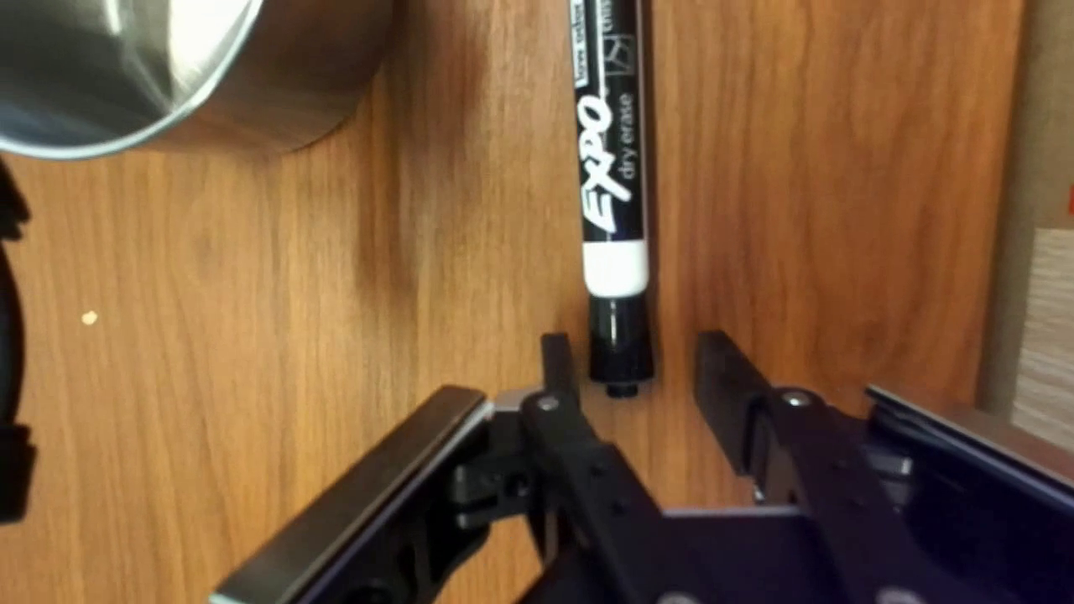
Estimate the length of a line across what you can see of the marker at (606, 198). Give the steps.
True size ≈ 1.7 cm
Opposite edges: (580, 199), (646, 197)
Size in the image = √((646 − 580)² + (199 − 197)²) = 66 px
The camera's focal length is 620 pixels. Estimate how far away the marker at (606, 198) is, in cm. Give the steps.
Distance from the camera = focal length × true size / size in the image = 620 × 1.7 / 66 = 16.0 cm
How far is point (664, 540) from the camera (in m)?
0.078
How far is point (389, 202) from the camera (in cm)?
18.0
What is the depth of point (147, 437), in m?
0.206
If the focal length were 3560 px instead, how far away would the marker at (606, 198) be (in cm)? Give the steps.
Distance from the camera = focal length × true size / size in the image = 3560 × 1.7 / 66 = 91.7 cm
